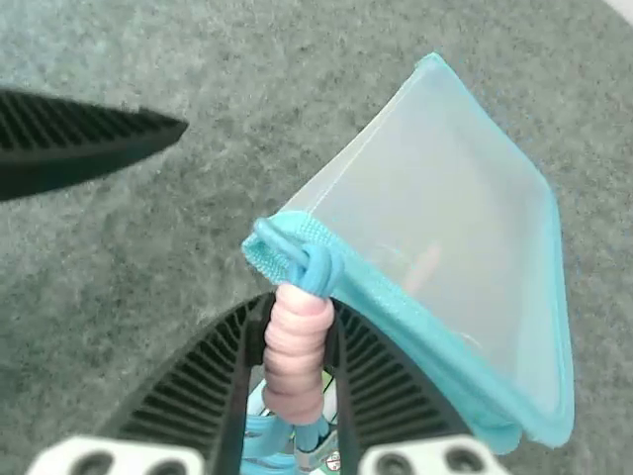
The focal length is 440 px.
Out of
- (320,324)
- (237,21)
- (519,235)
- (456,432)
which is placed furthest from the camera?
(237,21)

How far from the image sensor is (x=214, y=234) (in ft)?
0.859

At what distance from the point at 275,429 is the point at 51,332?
17.3cm

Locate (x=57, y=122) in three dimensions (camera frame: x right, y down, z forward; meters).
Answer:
(-0.063, -0.027, 0.105)

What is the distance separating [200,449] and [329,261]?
5.1 centimetres

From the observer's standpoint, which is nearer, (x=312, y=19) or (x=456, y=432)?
(x=456, y=432)

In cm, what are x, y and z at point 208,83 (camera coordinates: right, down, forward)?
(-7.5, -9.9, 28.6)

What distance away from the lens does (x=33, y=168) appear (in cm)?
9.7

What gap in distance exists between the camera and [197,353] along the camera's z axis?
9.6cm

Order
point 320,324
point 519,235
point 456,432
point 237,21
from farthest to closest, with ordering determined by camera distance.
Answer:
point 237,21, point 519,235, point 320,324, point 456,432

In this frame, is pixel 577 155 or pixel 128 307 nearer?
pixel 128 307

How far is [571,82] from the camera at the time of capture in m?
0.339

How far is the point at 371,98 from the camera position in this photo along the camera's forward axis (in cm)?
30.4

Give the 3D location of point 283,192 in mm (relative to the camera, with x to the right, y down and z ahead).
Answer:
(-26, -28, 275)

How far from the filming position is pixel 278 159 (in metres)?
0.281

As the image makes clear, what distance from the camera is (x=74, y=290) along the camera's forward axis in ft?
0.794

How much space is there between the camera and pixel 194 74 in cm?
28.6

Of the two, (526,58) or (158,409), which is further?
(526,58)

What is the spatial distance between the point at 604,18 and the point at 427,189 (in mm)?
286

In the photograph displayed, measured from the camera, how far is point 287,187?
276 mm

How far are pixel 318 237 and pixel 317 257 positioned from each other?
19mm

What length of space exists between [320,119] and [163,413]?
0.789 feet

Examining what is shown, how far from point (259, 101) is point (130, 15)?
10.0cm
